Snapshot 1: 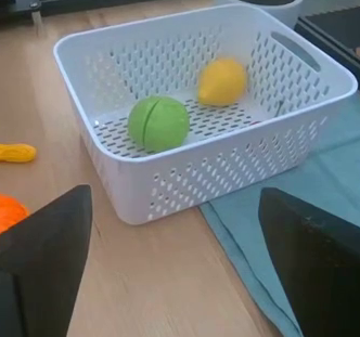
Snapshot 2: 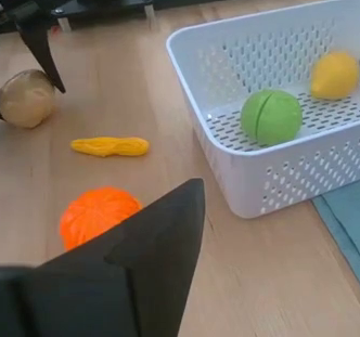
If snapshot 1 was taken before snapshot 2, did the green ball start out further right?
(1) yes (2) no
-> 2
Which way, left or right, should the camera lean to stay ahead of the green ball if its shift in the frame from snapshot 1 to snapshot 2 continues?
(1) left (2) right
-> 2
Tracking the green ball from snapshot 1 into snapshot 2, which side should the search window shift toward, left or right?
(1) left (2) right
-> 2
